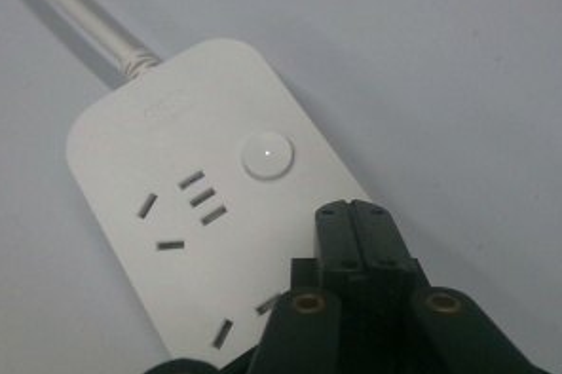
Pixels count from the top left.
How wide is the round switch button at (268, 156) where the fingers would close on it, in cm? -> approximately 1.5 centimetres
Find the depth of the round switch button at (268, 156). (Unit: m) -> approximately 0.118 metres
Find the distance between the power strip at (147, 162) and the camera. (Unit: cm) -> approximately 12.0 centimetres
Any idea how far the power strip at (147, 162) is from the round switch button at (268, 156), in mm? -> approximately 36 millimetres
